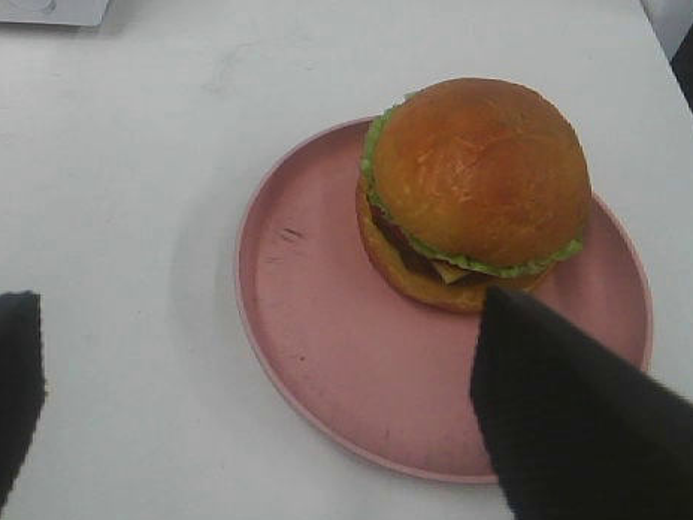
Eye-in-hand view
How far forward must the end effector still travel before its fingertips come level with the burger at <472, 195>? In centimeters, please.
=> 18.2
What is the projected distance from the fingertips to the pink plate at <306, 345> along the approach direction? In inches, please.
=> 8.2
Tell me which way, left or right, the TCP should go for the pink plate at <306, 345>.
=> right
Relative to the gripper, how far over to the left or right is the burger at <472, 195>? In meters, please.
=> right 0.092
